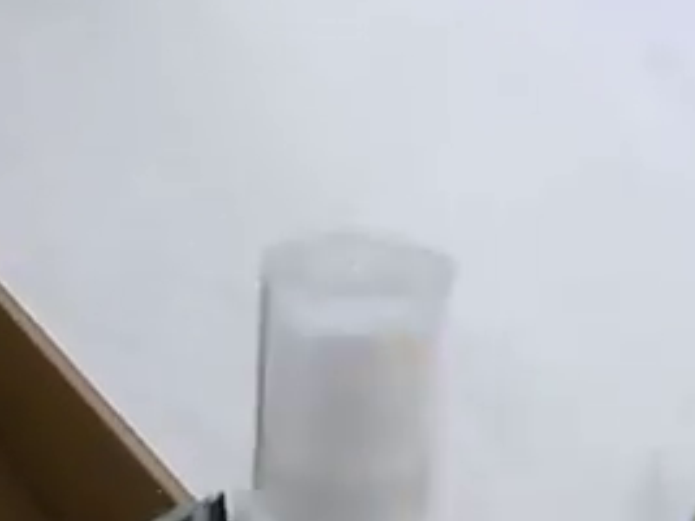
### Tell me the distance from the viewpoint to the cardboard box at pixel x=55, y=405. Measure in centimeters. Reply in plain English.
Maybe 28.2 centimetres.

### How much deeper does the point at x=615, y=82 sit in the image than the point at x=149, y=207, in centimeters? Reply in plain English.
I'd say 15.3 centimetres.

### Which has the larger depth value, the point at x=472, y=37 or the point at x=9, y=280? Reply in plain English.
The point at x=472, y=37 is more distant.

